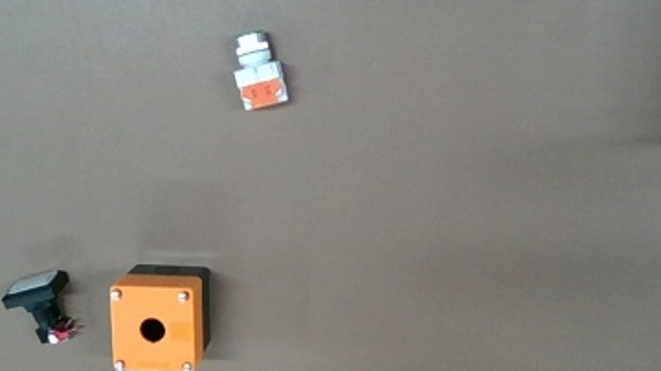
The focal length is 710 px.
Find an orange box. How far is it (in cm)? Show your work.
Position in the image: (156, 302)
Edge pixels: (111, 318), (208, 318)
Span in pixels = 208 − 111 = 97 px
Real span ≈ 8.2 cm
Depth = focal length × real span / span in pixels = 710 × 8.2 / 97 = 60.0 cm
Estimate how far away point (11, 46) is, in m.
0.621
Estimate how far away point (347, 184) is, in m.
0.636
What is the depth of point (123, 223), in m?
0.649
